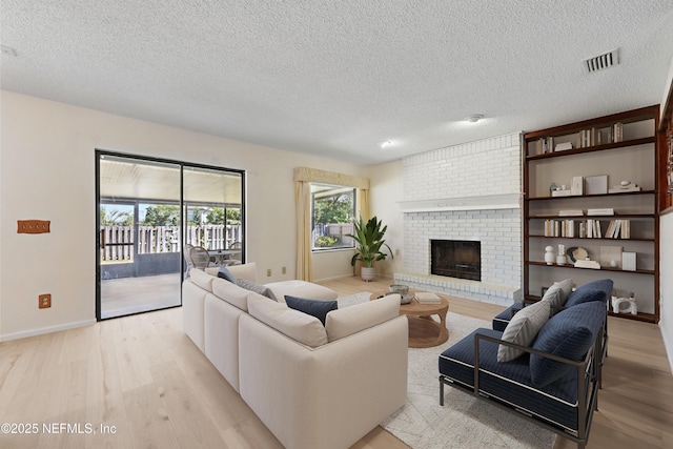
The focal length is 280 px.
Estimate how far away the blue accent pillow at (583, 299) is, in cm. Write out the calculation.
Edge pixels: (566, 302), (606, 298)
Real size ≈ 29.1 cm
Size in the image = √((606 − 566)² + (302 − 298)²) = 40 px
Distance from the camera = focal length × real size ÷ size in the image = 280 × 29.1 ÷ 40 = 203.7 cm
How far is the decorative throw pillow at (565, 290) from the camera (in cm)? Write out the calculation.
Edge pixels: (556, 281), (563, 305)
Real size ≈ 20.5 cm
Size in the image = √((563 − 556)² + (305 − 281)²) = 25 px
Distance from the camera = focal length × real size ÷ size in the image = 280 × 20.5 ÷ 25 = 229.6 cm
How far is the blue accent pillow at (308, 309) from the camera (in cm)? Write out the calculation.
Edge pixels: (285, 303), (338, 308)
Real size ≈ 33.4 cm
Size in the image = √((338 − 285)² + (308 − 303)²) = 53 px
Distance from the camera = focal length × real size ÷ size in the image = 280 × 33.4 ÷ 53 = 176.5 cm
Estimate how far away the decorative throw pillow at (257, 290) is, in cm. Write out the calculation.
Edge pixels: (235, 282), (277, 299)
Real size ≈ 39.0 cm
Size in the image = √((277 − 235)² + (299 − 282)²) = 45 px
Distance from the camera = focal length × real size ÷ size in the image = 280 × 39.0 ÷ 45 = 242.7 cm
